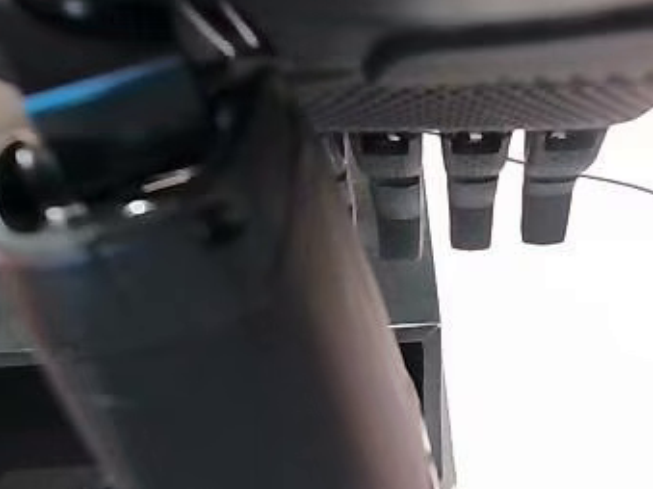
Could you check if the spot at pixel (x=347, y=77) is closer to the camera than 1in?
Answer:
nope
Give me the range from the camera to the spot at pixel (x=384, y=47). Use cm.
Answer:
5.5cm
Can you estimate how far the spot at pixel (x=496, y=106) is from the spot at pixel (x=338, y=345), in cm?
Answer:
3.8cm
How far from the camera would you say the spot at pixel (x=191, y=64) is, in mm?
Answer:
55mm
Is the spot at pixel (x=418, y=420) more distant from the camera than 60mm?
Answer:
yep
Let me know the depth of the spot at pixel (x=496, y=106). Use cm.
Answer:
7.5cm
